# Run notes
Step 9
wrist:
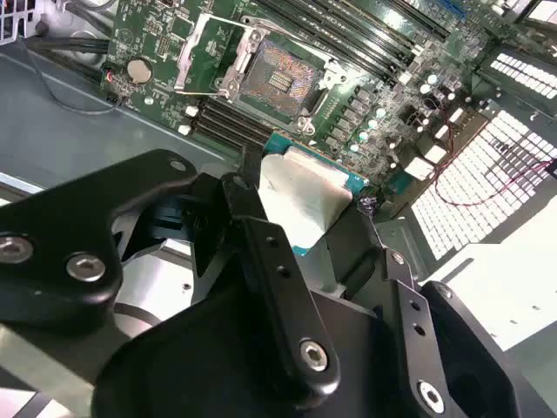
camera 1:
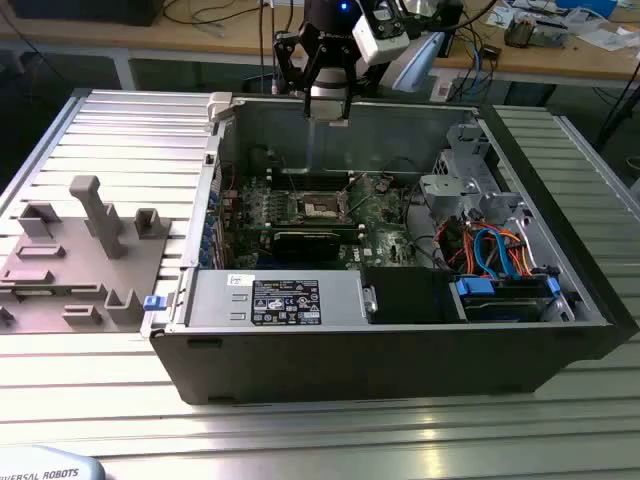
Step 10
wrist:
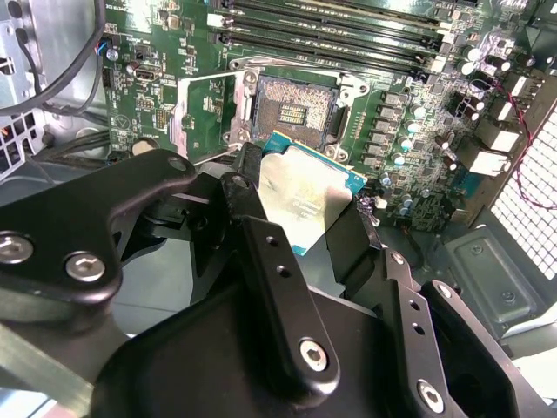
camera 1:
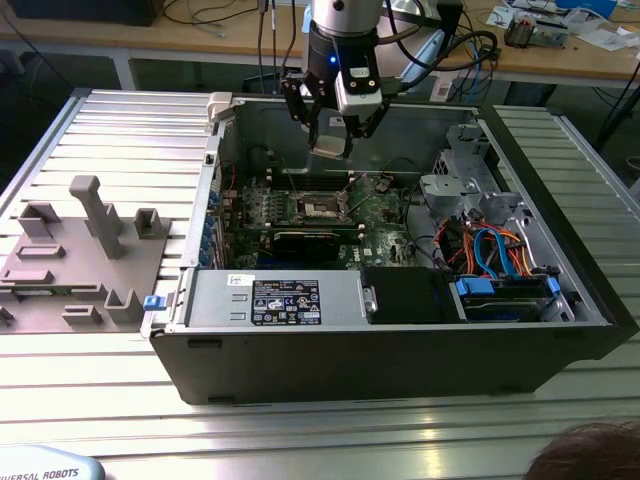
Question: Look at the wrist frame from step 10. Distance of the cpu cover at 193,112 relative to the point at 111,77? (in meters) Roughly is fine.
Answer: approximately 0.06 metres

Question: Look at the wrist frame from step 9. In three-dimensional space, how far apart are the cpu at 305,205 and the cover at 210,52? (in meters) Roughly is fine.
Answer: approximately 0.21 metres

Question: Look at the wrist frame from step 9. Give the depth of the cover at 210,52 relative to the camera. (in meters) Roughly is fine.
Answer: approximately 0.29 metres

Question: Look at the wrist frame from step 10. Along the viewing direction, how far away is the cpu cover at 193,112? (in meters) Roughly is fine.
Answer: approximately 0.27 metres

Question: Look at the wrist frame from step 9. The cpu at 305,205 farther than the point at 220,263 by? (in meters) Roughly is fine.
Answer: approximately 0.05 metres

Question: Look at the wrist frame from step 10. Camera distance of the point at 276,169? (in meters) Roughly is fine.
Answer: approximately 0.14 metres

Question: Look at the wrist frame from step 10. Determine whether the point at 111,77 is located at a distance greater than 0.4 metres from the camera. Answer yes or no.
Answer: no

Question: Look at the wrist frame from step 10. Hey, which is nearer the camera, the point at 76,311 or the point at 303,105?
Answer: the point at 76,311

